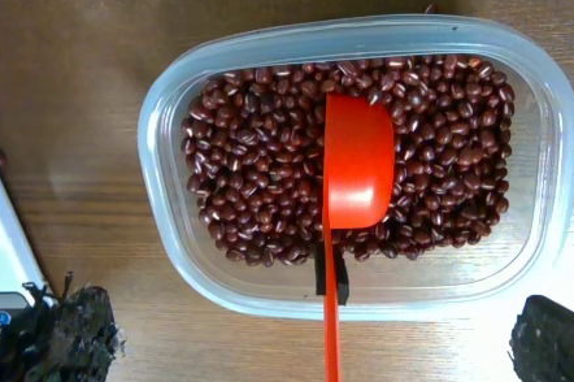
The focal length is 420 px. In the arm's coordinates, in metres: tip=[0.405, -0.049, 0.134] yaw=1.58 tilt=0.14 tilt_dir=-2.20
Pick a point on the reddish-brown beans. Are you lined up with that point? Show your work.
Reddish-brown beans: pixel (259, 173)
Going straight down, the gripper lands at: (341, 182)
Gap right in the picture ≈ -0.037 m
Gap up in the picture ≈ -0.003 m
Picture right, in the arm's axes = (cos(yaw), sin(yaw)) = (cos(1.58), sin(1.58)) = (-0.009, 1.000)
Picture up, in the arm's axes = (-sin(yaw), cos(yaw)) = (-1.000, -0.009)
Move = gap right · picture right + gap up · picture up = -0.037 · (-0.009, 1.000) + (-0.003) · (-1.000, -0.009) = (0.003, -0.037) m
New position = tip + move = (0.405, -0.049) + (0.003, -0.037) = (0.408, -0.086) m
Distance to move = √(0.003² + (-0.037)²) = 0.037 m
Lined up (within 0.02 m)? 0.037 ≥ 0.02, so no
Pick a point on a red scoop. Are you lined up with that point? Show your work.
Red scoop: pixel (355, 173)
Going straight down, the gripper lands at: (341, 182)
Gap right in the picture ≈ 0.005 m
Gap up in the picture ≈ 0.003 m
Picture right, in the arm's axes = (cos(yaw), sin(yaw)) = (cos(1.58), sin(1.58)) = (-0.009, 1.000)
Picture up, in the arm's axes = (-sin(yaw), cos(yaw)) = (-1.000, -0.009)
Move = gap right · picture right + gap up · picture up = 0.005 · (-0.009, 1.000) + 0.003 · (-1.000, -0.009) = (-0.003, 0.005) m
New position = tip + move = (0.405, -0.049) + (-0.003, 0.005) = (0.402, -0.044) m
Distance to move = √((-0.003)² + 0.005²) = 0.006 m
Lined up (within 0.02 m)? 0.006 < 0.02, so yes
